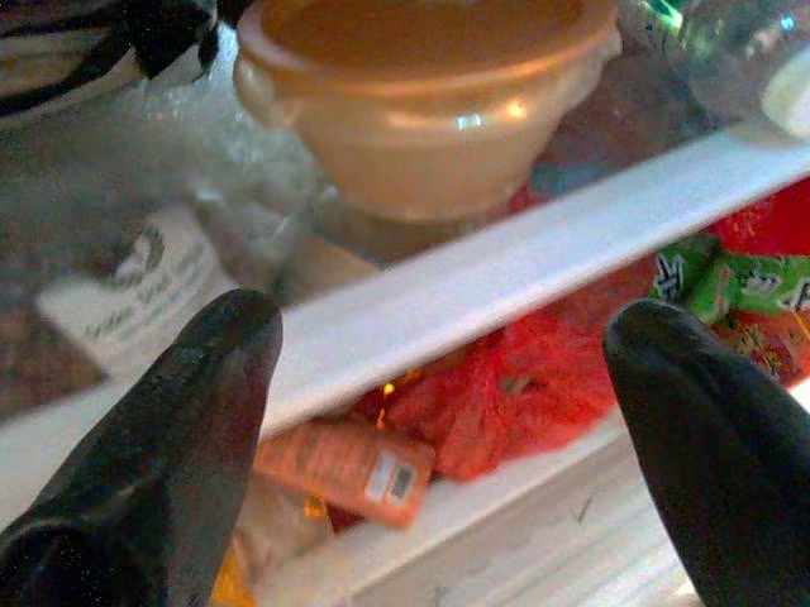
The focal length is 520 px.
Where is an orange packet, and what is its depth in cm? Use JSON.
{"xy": [367, 471], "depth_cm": 30.0}
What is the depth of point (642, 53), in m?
0.244
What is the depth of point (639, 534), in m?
0.574
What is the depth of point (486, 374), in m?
0.309
